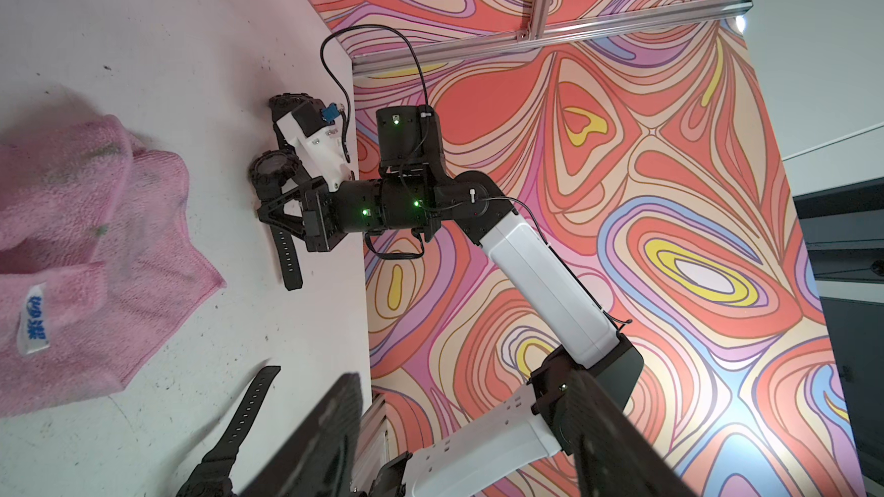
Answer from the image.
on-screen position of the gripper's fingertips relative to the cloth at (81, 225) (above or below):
below
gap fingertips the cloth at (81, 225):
25 centimetres
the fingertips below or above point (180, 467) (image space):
above
